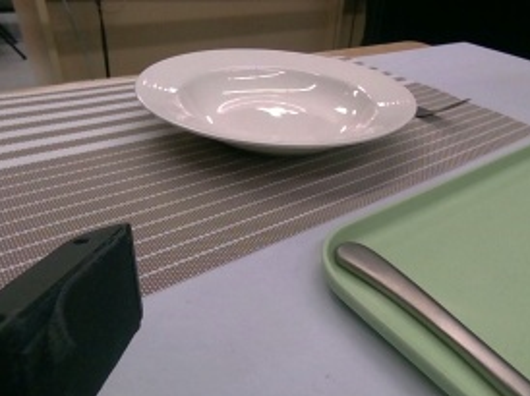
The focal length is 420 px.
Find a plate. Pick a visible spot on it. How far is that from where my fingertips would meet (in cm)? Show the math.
Where the fingertips would meet: pixel (339, 239), depth ≈ 11.2 cm
Plate: pixel (275, 101), depth ≈ 37.5 cm
Forward = object depth − fingertip depth = 37.5 − 11.2 = 26.3 cm
Right of the fingertips ≈ -3.3 cm
Down from the fingertips ≈ -11.9 cm
Distance = √(forward² + right² + down²) = √(26.3² + (-3.3)² + (-11.9)²) = 29.1 cm
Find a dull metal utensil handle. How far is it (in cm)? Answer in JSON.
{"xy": [360, 259], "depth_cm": 20.7}
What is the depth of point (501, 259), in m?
0.229
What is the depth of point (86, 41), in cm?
130.0
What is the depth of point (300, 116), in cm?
35.7
